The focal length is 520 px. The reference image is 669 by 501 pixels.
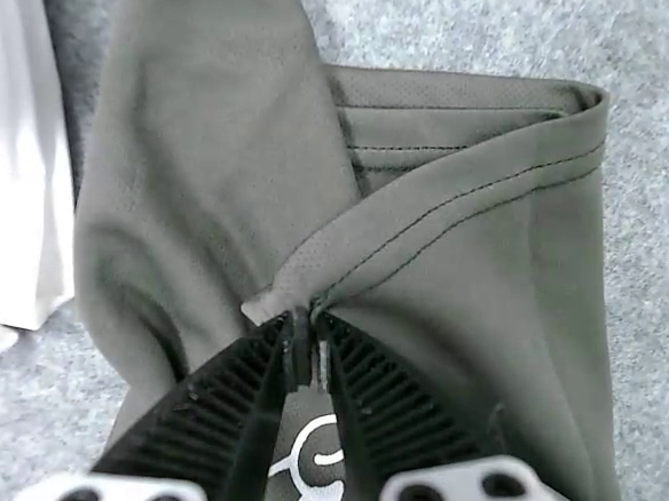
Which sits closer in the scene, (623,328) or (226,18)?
(226,18)

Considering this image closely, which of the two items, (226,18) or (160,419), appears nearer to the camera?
(160,419)

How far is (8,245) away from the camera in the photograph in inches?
5.71

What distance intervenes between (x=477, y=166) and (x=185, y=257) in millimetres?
83

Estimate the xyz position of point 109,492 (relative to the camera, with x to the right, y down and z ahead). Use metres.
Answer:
(-0.031, 0.033, 0.073)

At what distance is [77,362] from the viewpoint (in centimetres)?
15.9

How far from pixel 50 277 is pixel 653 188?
182 mm

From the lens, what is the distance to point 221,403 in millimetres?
97

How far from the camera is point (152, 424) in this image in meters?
0.091

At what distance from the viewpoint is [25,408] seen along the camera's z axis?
16.1 centimetres

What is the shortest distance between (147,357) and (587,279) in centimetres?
12.7

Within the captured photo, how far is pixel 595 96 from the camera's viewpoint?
0.147m

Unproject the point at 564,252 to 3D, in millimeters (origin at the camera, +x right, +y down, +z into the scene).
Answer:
(66, 0, 151)

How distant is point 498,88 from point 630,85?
4.2 centimetres

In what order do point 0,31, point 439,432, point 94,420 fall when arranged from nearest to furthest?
point 439,432, point 0,31, point 94,420

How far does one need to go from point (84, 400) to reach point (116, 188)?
0.231ft

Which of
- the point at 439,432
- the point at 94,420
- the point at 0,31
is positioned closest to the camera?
the point at 439,432

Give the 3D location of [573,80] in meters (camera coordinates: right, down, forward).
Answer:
(0.069, -0.049, 0.151)

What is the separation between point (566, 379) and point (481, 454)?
0.282ft

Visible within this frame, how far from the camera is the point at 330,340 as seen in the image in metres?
0.120

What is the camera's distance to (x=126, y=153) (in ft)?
0.444

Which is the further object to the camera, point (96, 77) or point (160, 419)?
point (96, 77)

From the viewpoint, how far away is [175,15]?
0.130m
